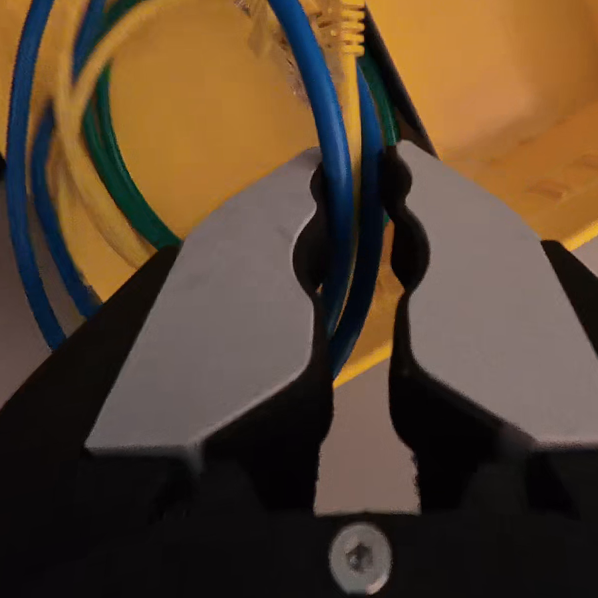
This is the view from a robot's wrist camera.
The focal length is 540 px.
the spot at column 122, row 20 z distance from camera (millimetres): 228
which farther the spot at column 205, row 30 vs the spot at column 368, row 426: spot at column 368, row 426
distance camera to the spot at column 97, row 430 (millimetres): 74
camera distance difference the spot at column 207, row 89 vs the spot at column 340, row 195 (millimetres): 144
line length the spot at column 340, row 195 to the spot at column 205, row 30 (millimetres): 181
